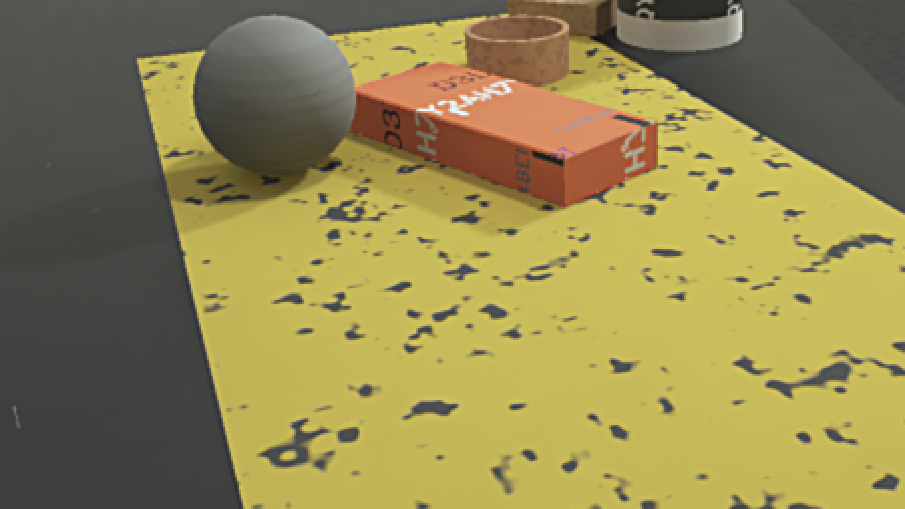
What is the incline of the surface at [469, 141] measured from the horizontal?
89°.
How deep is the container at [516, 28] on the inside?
2cm.
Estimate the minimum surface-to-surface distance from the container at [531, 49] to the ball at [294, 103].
9cm.
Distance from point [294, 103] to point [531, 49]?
14cm.
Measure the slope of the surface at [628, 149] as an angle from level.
90°.
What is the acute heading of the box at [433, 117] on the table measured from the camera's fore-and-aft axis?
40°.
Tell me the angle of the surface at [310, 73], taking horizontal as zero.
62°.
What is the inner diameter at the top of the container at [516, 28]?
4cm.
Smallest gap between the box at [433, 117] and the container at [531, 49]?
3cm.
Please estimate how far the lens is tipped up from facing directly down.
64°.
